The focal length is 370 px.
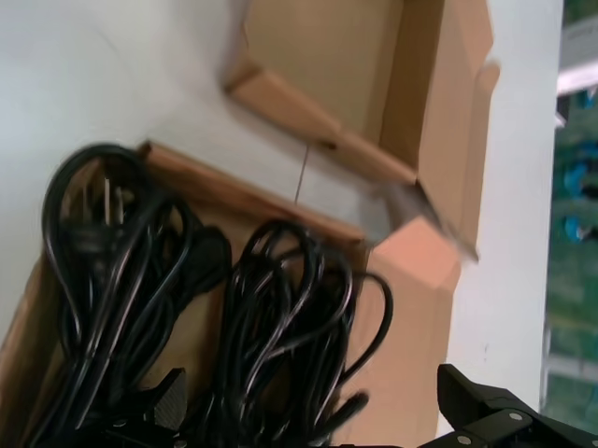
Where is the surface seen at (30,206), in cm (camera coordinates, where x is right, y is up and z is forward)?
(-14.7, 1.1, 19.7)

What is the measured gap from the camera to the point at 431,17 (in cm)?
38.1

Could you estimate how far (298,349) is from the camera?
0.873 feet

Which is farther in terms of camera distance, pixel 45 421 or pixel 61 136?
pixel 61 136

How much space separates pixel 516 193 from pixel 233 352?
544mm

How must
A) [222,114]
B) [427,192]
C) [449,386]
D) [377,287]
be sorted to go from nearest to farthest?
[449,386], [222,114], [377,287], [427,192]

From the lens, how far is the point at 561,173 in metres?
2.43

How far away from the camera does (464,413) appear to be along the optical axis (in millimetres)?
125

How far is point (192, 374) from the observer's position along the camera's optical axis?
0.24 m

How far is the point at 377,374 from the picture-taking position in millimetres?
310

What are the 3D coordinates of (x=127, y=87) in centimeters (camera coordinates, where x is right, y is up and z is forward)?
(-11.0, 8.9, 23.1)

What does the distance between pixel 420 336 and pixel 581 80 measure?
6.365ft

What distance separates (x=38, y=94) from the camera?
20.1 cm

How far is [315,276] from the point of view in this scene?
219mm

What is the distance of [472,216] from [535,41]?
435 mm

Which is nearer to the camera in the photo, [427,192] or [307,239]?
[307,239]

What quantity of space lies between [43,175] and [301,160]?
0.603 feet
